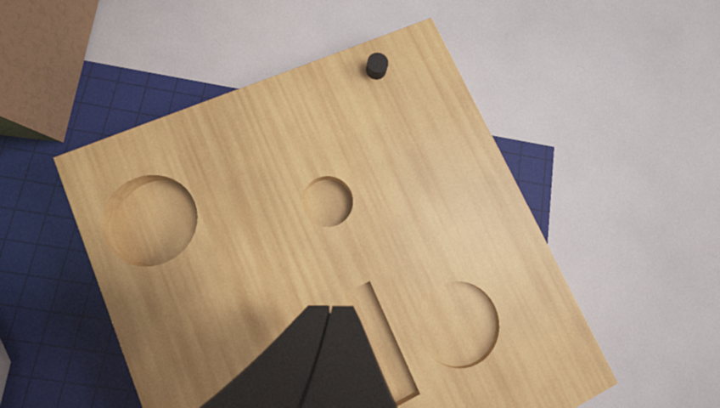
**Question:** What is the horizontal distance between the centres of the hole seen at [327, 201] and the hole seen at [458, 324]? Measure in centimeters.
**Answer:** 7.9

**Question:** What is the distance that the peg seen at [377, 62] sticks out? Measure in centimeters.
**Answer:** 0.7

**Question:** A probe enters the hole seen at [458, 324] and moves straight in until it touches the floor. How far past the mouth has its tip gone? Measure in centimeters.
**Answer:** 0.3

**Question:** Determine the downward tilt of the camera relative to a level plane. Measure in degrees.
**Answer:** 80

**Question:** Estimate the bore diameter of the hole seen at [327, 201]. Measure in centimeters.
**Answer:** 2.3

